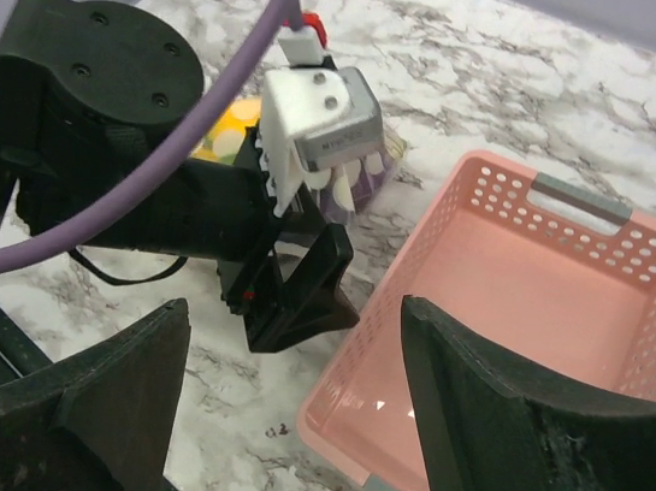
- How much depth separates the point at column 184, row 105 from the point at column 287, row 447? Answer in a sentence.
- Along the depth axis, the point at column 287, row 447 lies beyond the point at column 184, row 105 by 232 mm.
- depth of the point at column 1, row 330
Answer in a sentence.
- The estimated depth of the point at column 1, row 330 from the camera is 482 mm.
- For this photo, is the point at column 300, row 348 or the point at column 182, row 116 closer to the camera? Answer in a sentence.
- Between the point at column 300, row 348 and the point at column 182, row 116, the one more in the foreground is the point at column 182, row 116.
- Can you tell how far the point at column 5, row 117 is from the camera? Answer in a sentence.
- The z-distance from the camera to the point at column 5, row 117 is 170 mm.
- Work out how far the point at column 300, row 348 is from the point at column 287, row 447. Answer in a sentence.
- The direct distance between the point at column 300, row 348 and the point at column 287, row 447 works out to 88 mm.
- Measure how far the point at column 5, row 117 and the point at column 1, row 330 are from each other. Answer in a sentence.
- A straight line from the point at column 5, row 117 to the point at column 1, row 330 would be 409 mm long.
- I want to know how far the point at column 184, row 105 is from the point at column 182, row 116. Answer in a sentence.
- The distance of the point at column 184, row 105 from the point at column 182, row 116 is about 5 mm.
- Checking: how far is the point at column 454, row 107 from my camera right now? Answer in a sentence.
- In this image, the depth of the point at column 454, row 107 is roughly 569 mm.
